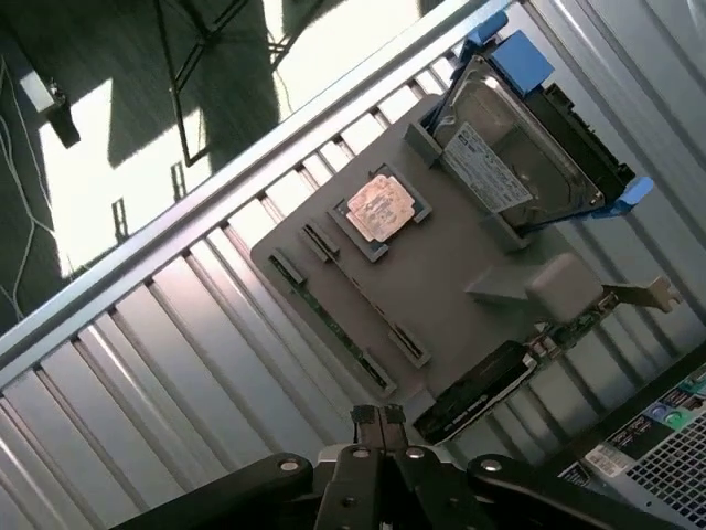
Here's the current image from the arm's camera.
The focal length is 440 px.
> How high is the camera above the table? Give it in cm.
36.6 cm.
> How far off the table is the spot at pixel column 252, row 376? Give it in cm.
0.0 cm.
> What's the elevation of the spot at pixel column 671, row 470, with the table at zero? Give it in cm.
7.6 cm.
